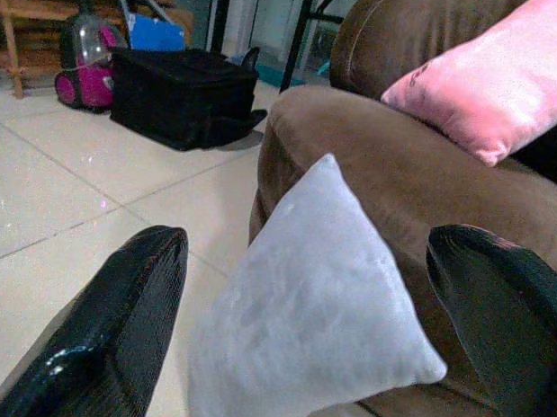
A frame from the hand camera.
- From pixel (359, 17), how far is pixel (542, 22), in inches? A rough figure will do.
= 14
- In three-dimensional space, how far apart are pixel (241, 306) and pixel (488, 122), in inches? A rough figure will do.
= 20
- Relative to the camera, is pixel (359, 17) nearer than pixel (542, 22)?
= No.
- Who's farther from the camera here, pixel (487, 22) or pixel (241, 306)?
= pixel (487, 22)
